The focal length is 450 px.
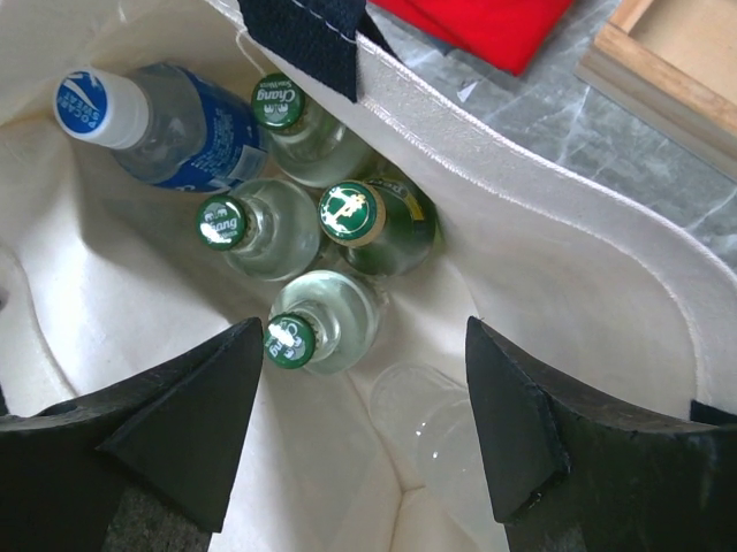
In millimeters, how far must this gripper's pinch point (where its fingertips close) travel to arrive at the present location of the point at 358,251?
117

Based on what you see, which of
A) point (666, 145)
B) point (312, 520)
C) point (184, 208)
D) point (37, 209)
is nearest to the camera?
point (37, 209)

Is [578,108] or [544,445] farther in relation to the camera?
[578,108]

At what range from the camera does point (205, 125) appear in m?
0.218

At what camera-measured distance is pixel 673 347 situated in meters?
0.136

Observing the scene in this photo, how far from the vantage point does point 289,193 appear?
0.867ft

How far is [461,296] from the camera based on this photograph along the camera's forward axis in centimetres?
36.9

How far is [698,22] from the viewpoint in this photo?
33.2 centimetres

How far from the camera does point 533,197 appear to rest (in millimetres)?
124

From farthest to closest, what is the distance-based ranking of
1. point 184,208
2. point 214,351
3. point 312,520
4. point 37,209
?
1. point 184,208
2. point 312,520
3. point 37,209
4. point 214,351

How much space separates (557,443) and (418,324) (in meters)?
0.305

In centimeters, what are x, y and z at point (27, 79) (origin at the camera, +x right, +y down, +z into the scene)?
(-13.5, -7.5, 17.2)

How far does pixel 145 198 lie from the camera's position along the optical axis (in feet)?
0.810

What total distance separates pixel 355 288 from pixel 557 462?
0.678ft

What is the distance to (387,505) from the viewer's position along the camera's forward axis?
0.323 m

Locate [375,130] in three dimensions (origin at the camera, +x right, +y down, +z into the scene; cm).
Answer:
(0.0, -4.6, 14.6)

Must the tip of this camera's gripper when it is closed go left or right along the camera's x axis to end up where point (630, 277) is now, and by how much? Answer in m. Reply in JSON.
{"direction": "right", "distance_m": 0.081}

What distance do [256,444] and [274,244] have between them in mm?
104

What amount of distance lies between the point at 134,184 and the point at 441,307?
237mm

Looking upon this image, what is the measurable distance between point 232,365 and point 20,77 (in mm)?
147

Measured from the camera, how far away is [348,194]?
191mm

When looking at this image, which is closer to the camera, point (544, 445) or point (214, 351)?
point (544, 445)

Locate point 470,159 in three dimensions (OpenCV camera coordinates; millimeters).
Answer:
(26, -32, 125)

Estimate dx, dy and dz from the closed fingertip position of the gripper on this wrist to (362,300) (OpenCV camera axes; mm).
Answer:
(-4, -2, 120)

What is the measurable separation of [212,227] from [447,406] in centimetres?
17.2

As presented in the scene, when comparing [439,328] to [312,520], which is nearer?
[312,520]

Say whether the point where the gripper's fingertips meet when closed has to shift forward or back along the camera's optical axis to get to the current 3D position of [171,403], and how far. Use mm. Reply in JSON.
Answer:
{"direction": "back", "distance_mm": 65}
